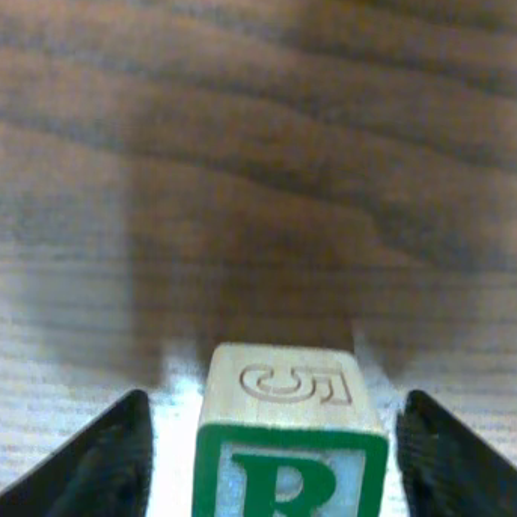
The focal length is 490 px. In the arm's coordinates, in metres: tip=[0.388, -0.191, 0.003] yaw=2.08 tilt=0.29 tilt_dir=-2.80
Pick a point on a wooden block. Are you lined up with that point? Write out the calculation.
Wooden block: pixel (293, 443)
Spot straight below the gripper: (267, 419)
Gap right in the picture ≈ 0.003 m
Gap up in the picture ≈ 0.007 m (measured parallel to the ground, though from here the point appears below the landing spot)
Picture right, in the arm's axes = (cos(yaw), sin(yaw)) = (cos(2.08), sin(2.08)) = (-0.487, 0.873)
Picture up, in the arm's axes = (-sin(yaw), cos(yaw)) = (-0.873, -0.487)
Move = gap right · picture right + gap up · picture up = 0.003 · (-0.487, 0.873) + 0.007 · (-0.873, -0.487) = (-0.008, -0.001) m
Target = tip + move = (0.388, -0.191) + (-0.008, -0.001) = (0.380, -0.192) m
Distance to move = √((-0.008)² + (-0.001)²) = 0.008 m
Lined up (within 0.02 m)? 0.008 < 0.02, so yes
